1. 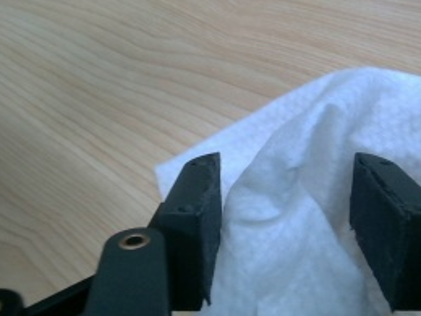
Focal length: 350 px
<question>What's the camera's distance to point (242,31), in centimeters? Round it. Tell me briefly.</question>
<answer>The depth is 18 centimeters.</answer>
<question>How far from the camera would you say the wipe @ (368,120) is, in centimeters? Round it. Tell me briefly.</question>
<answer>About 11 centimeters.</answer>
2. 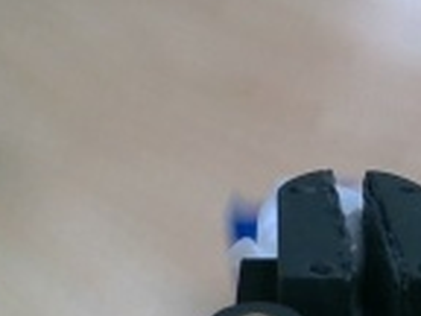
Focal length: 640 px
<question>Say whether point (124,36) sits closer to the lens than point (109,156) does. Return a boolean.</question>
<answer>False</answer>
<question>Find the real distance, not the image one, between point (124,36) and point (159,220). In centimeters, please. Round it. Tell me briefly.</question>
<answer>Best guess: 16 centimeters.</answer>
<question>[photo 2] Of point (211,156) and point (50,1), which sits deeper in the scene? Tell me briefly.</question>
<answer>Point (50,1), I'd say.</answer>
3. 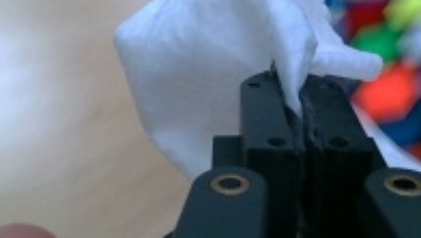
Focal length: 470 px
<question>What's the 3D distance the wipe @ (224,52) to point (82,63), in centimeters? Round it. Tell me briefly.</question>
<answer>~23 centimeters</answer>
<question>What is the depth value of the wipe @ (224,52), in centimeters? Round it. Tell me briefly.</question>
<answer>The wipe @ (224,52) sits about 12 centimeters away.</answer>
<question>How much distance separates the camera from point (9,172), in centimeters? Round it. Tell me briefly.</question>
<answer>It's roughly 25 centimeters from the lens.</answer>
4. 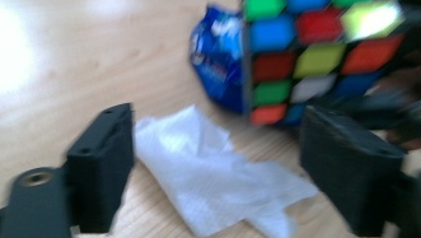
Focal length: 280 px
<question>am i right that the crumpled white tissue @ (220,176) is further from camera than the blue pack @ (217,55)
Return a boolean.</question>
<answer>False</answer>
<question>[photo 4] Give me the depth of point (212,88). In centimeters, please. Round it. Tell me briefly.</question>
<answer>Close to 27 centimeters.</answer>
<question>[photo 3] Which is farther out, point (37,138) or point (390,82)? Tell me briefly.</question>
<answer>Point (37,138) is the more distant one.</answer>
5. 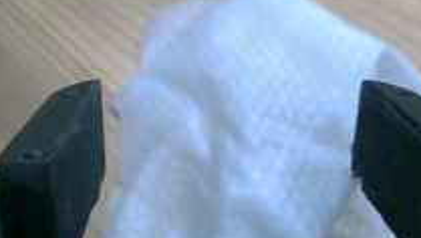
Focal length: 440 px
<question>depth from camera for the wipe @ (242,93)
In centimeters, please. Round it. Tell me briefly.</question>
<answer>Estimated at 15 centimeters.</answer>
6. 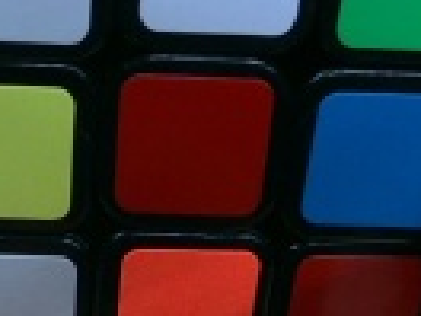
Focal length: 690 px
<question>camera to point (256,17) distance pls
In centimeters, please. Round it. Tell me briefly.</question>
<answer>Roughly 7 centimeters.</answer>
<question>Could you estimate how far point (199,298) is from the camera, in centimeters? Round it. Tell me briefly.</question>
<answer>9 centimeters or so.</answer>
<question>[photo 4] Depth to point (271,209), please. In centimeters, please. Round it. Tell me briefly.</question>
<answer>Around 21 centimeters.</answer>
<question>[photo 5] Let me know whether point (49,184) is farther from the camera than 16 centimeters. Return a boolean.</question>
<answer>False</answer>
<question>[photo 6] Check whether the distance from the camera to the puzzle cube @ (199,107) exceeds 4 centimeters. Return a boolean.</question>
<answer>True</answer>
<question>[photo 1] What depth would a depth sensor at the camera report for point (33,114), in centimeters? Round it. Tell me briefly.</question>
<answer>19 centimeters from the camera.</answer>
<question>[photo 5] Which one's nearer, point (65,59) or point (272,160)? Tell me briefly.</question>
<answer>Point (272,160) is nearer the lens.</answer>
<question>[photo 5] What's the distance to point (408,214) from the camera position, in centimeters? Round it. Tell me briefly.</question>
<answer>Depth: 8 centimeters.</answer>
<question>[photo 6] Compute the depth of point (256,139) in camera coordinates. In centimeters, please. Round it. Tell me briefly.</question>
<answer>8 centimeters or so.</answer>
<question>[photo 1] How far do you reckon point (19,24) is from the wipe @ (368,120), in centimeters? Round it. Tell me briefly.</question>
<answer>I'd say 24 centimeters.</answer>
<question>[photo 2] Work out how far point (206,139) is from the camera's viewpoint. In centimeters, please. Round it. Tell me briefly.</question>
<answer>Somewhere near 31 centimeters.</answer>
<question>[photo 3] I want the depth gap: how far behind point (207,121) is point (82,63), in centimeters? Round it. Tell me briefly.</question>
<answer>Roughly 20 centimeters farther from the camera.</answer>
